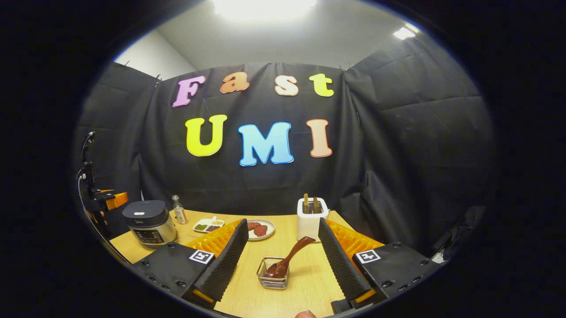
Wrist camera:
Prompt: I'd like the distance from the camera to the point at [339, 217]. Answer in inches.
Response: 27.8 inches.

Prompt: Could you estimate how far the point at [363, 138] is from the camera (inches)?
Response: 38.6 inches.

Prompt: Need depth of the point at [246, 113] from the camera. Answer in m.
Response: 0.923 metres.

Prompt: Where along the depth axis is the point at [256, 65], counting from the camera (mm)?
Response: 947 millimetres.

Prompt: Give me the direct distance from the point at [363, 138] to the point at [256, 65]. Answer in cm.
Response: 113.4 centimetres.

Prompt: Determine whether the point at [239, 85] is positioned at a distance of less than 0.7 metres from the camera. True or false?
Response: False.

